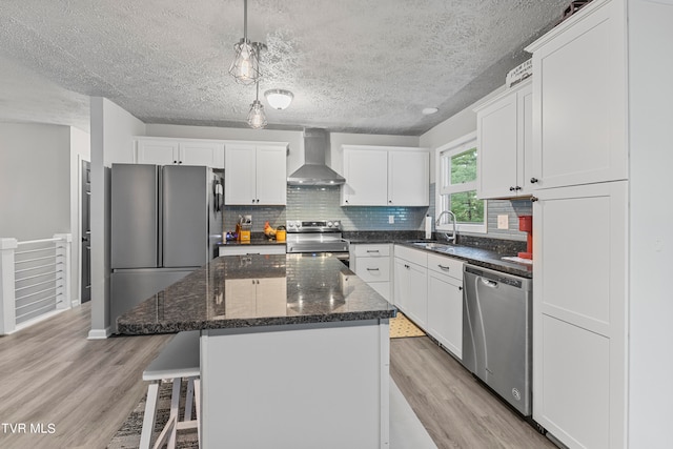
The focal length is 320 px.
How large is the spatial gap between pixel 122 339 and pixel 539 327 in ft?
12.4

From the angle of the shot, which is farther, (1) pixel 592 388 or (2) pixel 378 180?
(2) pixel 378 180

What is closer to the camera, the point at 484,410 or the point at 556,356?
the point at 556,356

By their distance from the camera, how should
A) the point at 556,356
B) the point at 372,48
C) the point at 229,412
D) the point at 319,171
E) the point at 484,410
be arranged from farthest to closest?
1. the point at 319,171
2. the point at 372,48
3. the point at 484,410
4. the point at 556,356
5. the point at 229,412

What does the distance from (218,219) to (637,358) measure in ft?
12.9

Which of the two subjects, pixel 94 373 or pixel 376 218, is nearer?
pixel 94 373

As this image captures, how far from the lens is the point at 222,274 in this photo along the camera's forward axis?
179 centimetres

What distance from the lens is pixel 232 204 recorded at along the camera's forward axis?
4352mm

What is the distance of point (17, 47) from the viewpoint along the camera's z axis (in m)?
2.48

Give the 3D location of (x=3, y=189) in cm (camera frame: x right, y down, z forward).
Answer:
(-477, -50, 462)

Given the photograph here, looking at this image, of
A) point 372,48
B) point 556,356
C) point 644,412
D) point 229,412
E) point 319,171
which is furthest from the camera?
point 319,171

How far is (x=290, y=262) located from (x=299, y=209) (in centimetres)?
253

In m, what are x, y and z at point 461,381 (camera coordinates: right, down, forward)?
(0.95, 1.19, 2.46)

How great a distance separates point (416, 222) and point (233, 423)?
4.26m

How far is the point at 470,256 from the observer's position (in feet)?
8.59

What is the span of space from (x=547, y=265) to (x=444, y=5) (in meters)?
1.65

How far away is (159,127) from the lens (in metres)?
4.46

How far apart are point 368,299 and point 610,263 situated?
1.10m

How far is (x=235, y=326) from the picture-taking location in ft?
3.36

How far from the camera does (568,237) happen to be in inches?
64.8

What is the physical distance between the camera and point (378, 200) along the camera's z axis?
15.2ft

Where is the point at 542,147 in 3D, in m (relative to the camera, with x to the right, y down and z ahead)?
(1.18, -0.44, 1.85)

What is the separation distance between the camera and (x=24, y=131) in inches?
180
